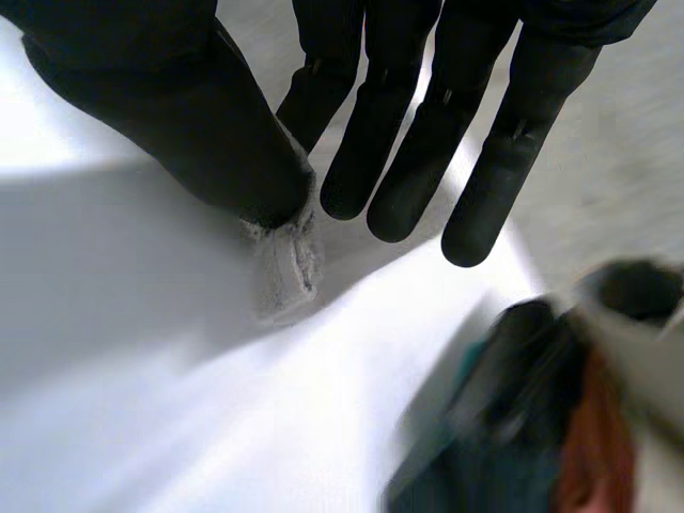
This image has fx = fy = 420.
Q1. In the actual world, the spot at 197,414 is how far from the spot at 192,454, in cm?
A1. 1.5 cm

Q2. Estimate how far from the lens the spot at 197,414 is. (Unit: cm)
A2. 16.4 cm

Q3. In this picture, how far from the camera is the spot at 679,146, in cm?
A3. 47.4 cm

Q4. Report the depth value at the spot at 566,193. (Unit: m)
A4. 0.548 m

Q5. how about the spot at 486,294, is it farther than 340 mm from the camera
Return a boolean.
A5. true

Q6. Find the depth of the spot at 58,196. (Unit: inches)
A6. 6.1 in

